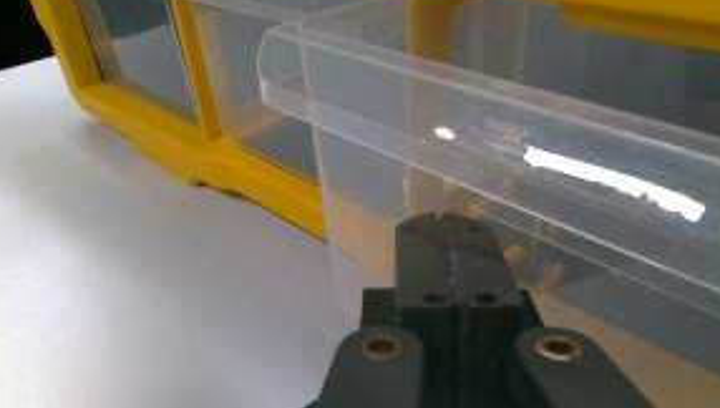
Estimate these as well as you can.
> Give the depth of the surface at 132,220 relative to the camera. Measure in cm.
25 cm.
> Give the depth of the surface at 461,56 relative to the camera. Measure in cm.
14 cm.
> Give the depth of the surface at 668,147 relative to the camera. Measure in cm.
6 cm.
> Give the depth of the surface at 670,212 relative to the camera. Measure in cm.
7 cm.
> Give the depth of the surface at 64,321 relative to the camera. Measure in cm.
20 cm.
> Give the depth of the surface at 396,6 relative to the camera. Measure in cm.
14 cm.
